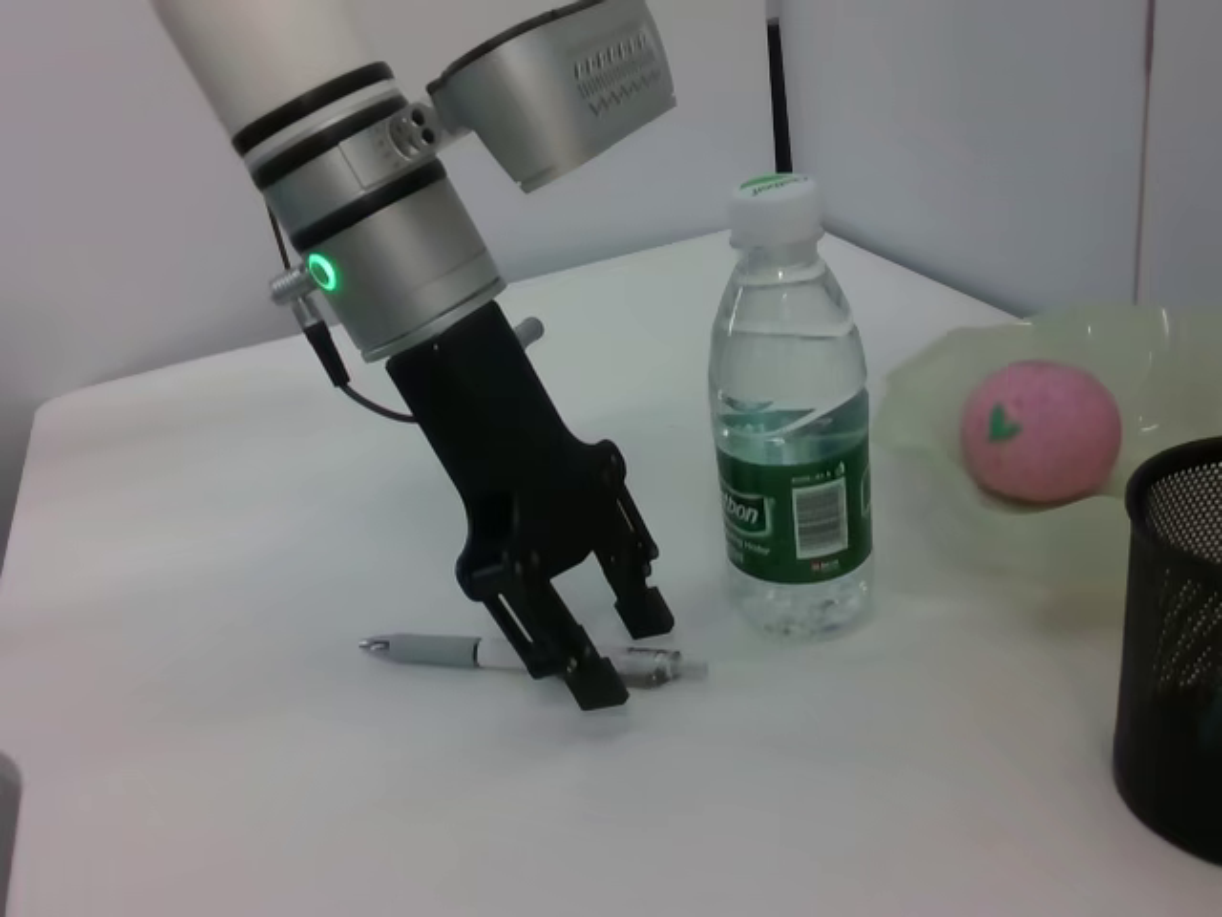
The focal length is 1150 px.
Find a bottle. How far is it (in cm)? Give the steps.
Position in the image: (791, 440)
Opposite edges: (785, 174), (793, 636)
Apparent span = √((793 - 785)² + (636 - 174)²) = 462 px
Physical span ≈ 18.0 cm
Distance = focal length × physical span / apparent span = 1150 × 18.0 / 462 = 44.8 cm
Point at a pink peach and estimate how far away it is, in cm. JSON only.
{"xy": [1037, 430], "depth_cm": 50.4}
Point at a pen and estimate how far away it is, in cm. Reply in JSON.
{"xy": [451, 652], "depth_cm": 48.0}
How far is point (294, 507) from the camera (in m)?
0.63
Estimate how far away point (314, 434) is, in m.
0.72
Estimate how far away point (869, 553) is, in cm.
45.8
